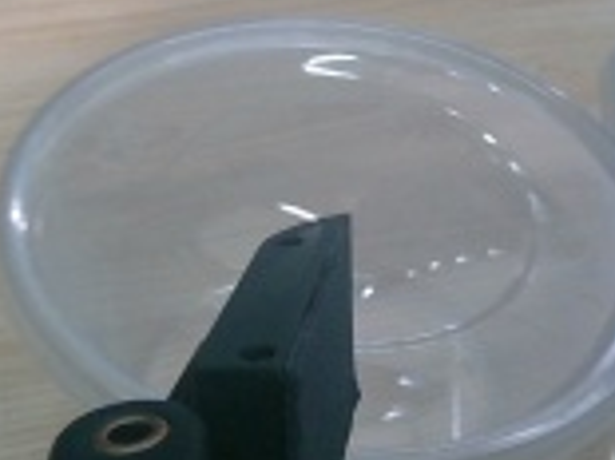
- distance camera to the spot at 220,442: 3 inches.
- the spot at 97,13–the spot at 287,81 distance: 5 inches.
- estimated depth of the spot at 97,13: 12 inches.
- 3D dist the spot at 37,73 to the spot at 220,442: 9 inches.
- the spot at 37,73 compared to the spot at 390,335, nearer: The spot at 390,335.
- camera-nearest of the spot at 73,61 and the spot at 287,81: The spot at 287,81.
- depth at the spot at 291,311: 3 inches.
- measured distance the spot at 390,335 to the spot at 73,61: 6 inches.
